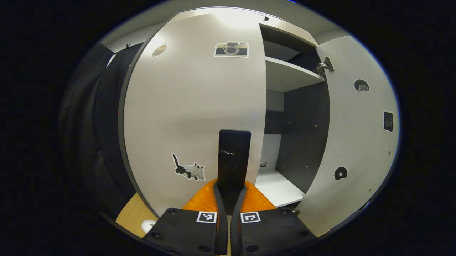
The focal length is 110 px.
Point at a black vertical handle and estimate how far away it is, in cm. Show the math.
Position in the image: (233, 160)
Edge pixels: (217, 171), (246, 173)
Apparent size = √((246 - 217)² + (173 - 171)²) = 29 px
True size ≈ 3.1 cm
Distance from the camera = focal length · true size / apparent size = 110 · 3.1 / 29 = 11.8 cm
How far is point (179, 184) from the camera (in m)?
0.152
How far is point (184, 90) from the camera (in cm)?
13.8
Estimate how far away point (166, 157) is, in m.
0.146
